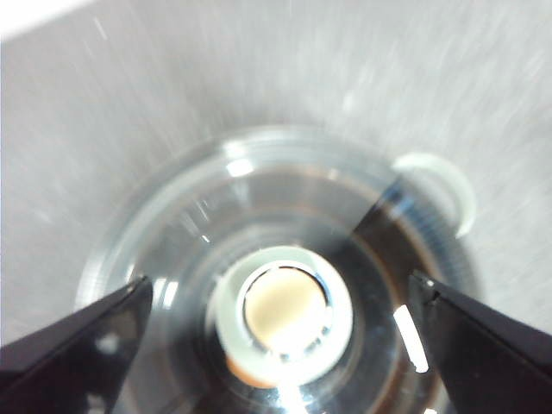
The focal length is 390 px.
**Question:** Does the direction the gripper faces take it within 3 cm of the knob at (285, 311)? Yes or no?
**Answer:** no

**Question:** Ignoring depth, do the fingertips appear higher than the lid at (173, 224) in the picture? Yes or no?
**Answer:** no

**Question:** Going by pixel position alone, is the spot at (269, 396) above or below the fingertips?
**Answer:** below

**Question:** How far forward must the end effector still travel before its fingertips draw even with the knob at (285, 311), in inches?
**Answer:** 1.7 in

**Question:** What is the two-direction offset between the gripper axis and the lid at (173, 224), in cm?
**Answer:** left: 7.4 cm and down: 3.2 cm

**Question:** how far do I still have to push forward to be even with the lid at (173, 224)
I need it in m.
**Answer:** 0.131 m

